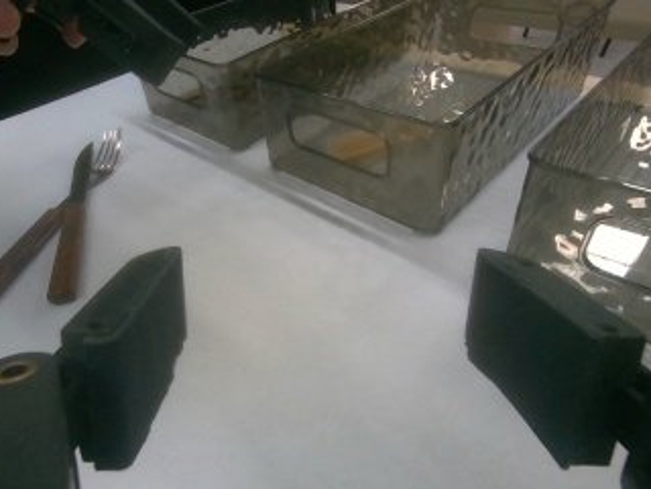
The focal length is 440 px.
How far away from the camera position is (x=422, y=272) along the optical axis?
264 millimetres

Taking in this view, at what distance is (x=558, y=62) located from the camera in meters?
0.331

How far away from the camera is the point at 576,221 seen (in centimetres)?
20.7

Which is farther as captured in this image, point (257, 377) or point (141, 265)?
point (257, 377)

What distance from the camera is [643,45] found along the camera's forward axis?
0.302 m

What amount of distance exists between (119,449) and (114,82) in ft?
1.848

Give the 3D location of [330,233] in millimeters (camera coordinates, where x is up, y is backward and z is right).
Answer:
(7, -294, 3)

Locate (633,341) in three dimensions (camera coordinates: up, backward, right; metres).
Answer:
(-0.014, -0.070, 0.046)

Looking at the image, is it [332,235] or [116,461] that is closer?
[116,461]

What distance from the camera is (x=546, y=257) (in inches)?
8.97

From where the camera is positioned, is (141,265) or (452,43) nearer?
(141,265)

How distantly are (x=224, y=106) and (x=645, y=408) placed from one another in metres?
0.342

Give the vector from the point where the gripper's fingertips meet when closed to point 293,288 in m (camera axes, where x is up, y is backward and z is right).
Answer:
(-0.019, -0.145, -0.018)

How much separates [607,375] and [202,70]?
346 millimetres

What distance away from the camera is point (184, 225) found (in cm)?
30.8

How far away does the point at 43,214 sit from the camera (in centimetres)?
31.5

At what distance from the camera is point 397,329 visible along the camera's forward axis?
0.234 m

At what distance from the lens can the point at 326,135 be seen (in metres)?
0.297

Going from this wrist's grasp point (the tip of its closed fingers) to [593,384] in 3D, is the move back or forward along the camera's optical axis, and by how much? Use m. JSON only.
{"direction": "back", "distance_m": 0.041}

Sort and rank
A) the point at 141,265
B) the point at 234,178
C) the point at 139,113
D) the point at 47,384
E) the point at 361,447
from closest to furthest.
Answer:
the point at 47,384 → the point at 141,265 → the point at 361,447 → the point at 234,178 → the point at 139,113

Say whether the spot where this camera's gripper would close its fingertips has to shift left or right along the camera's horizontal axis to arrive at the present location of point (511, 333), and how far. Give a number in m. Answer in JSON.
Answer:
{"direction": "right", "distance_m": 0.037}

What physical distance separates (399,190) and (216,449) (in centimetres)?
17.7

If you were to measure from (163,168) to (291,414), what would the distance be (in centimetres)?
25.3

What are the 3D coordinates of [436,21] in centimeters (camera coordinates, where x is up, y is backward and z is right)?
(22.7, -45.9, 11.2)

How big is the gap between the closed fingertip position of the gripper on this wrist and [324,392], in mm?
114

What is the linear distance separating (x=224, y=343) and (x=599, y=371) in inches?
7.45

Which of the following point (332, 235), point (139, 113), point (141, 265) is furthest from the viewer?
point (139, 113)
